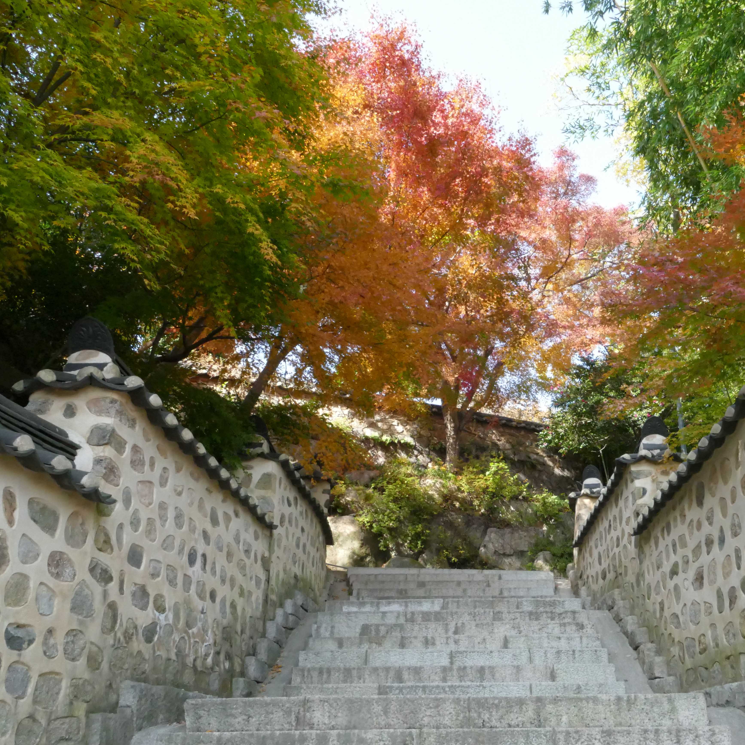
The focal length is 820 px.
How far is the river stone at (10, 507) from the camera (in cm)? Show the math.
Edge pixels: (8, 487), (11, 527)
Real size ≈ 16.0 cm
Size in pixels = √((11 - 8)² + (527 - 487)²) = 40 px
Depth = focal length · real size / size in pixels = 820 · 16.0 / 40 = 328.0 cm
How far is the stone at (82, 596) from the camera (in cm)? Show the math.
Edge pixels: (83, 579), (83, 618)
Real size ≈ 18.9 cm
Size in pixels = 618 - 579 = 39 px
Depth = focal length · real size / size in pixels = 820 · 18.9 / 39 = 397.4 cm
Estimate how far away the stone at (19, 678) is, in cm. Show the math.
Edge pixels: (17, 662), (17, 698)
Real size ≈ 14.9 cm
Size in pixels = 698 - 662 = 36 px
Depth = focal length · real size / size in pixels = 820 · 14.9 / 36 = 339.4 cm
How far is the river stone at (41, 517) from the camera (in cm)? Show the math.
Edge pixels: (27, 505), (58, 525)
Real size ≈ 16.5 cm
Size in pixels = √((58 - 27)² + (525 - 505)²) = 37 px
Depth = focal length · real size / size in pixels = 820 · 16.5 / 37 = 365.7 cm
